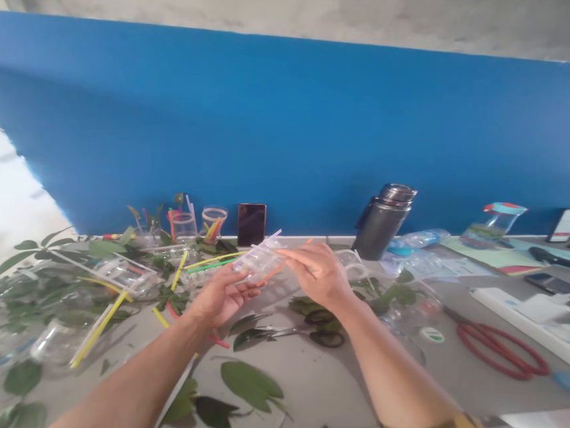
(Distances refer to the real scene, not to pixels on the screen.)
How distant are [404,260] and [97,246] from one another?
0.724m

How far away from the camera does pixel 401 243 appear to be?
661 millimetres

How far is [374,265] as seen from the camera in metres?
0.600

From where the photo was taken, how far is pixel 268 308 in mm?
394

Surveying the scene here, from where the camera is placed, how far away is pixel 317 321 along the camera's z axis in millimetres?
375

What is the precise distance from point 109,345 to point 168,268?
199mm

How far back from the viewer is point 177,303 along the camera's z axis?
37.0 centimetres

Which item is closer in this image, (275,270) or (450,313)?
(275,270)

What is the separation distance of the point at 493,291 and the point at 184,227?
2.475 feet

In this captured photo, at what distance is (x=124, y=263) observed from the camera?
380mm

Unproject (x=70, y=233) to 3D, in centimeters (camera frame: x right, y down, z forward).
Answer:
(-60.1, 7.3, 50.9)

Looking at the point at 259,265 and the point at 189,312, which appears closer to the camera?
the point at 189,312

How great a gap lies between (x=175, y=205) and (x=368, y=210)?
51.0 cm

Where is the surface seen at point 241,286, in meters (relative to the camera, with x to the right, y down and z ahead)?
(-0.083, 0.183, 0.380)

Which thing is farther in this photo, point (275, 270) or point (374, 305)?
point (374, 305)

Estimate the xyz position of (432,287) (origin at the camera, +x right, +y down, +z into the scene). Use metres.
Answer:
(0.337, 0.229, 0.528)

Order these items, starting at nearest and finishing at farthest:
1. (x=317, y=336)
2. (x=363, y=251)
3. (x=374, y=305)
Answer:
(x=317, y=336) → (x=374, y=305) → (x=363, y=251)

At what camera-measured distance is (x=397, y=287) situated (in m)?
0.445

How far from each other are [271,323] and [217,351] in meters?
0.102

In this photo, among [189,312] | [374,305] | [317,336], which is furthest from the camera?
[374,305]

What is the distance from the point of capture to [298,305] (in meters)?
0.405

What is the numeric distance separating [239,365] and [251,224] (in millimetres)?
537

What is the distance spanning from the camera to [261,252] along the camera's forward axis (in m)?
0.369
